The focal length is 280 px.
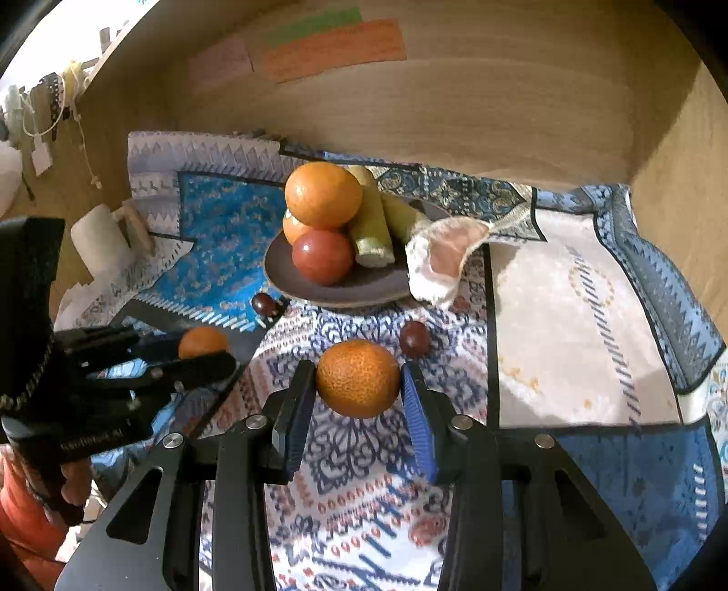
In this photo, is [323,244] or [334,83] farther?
[334,83]

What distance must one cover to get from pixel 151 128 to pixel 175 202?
22.3 cm

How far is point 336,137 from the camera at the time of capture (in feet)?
1.193

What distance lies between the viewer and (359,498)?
0.111m

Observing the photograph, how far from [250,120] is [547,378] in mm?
516

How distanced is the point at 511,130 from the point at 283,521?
16.83 inches

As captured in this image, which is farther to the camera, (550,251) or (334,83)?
(334,83)

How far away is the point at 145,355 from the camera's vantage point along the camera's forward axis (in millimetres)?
141

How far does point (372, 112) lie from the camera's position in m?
0.320

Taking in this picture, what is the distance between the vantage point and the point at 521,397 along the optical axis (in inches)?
5.33

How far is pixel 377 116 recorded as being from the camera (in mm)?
321

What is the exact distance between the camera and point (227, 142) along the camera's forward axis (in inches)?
11.67

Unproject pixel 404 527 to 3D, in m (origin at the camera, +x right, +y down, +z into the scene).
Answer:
(0.022, 0.100, 0.094)

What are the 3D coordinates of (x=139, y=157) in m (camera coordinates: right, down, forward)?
(-0.293, -0.195, 0.257)

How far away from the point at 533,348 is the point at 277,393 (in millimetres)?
164

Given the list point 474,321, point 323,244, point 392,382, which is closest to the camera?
point 392,382

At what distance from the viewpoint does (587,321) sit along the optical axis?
0.549 feet

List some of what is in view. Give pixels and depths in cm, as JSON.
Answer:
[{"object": "blue-and-white patterned cloth", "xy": [364, 496], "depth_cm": 11.2}, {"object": "large orange", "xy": [323, 194], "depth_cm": 19.5}, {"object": "dark round plate", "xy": [337, 291], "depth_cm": 23.1}, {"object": "red tomato-like fruit", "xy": [322, 257], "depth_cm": 21.6}]
